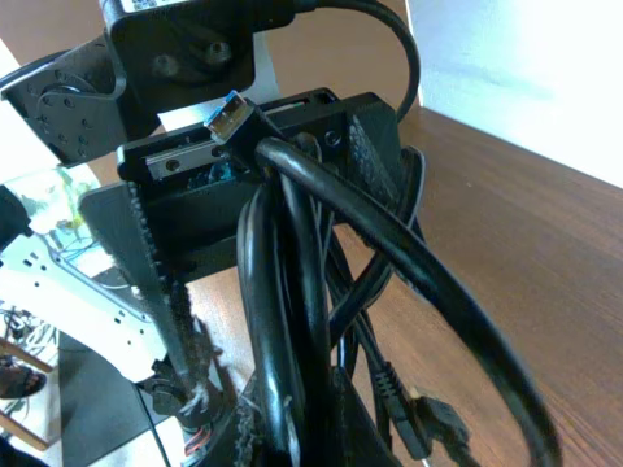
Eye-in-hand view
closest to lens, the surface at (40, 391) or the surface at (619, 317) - the surface at (619, 317)
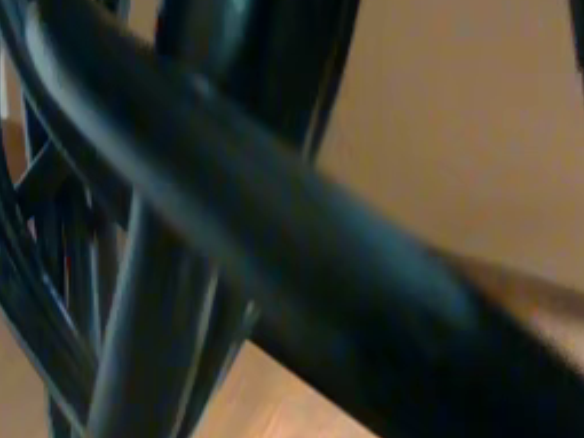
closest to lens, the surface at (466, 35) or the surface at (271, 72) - the surface at (271, 72)
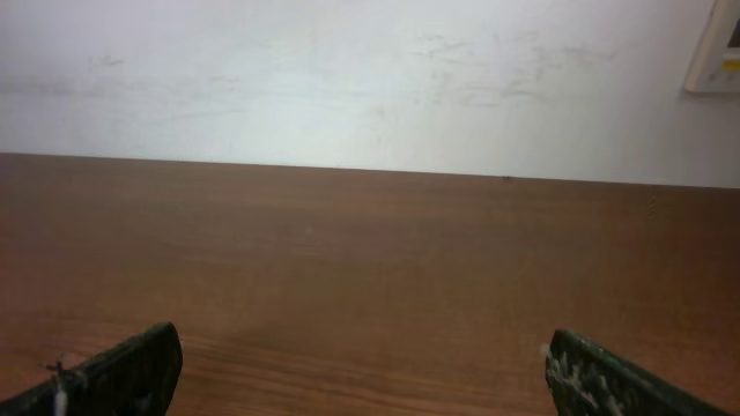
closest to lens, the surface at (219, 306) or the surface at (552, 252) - the surface at (219, 306)
